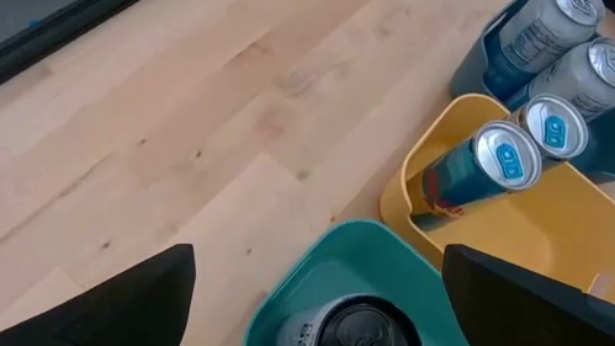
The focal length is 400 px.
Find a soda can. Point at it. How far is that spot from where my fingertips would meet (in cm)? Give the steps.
Where the fingertips would meet: pixel (326, 262), depth ≈ 11.0 cm
Soda can: pixel (558, 17), depth ≈ 35.6 cm
Ahead = object depth - fingertip depth = 35.6 - 11.0 = 24.6 cm
Right of the fingertips ≈ 23.3 cm
Down from the fingertips ≈ -17.7 cm
Straight-line distance = √(ahead² + right² + down²) = √(24.6² + 23.3² + (-17.7)²) = 38.2 cm
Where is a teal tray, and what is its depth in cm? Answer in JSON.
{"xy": [361, 261], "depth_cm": 33.9}
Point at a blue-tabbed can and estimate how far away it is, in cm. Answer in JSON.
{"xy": [489, 166], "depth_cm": 26.2}
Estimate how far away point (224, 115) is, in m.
0.387
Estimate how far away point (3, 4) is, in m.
1.365
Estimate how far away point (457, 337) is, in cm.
32.2
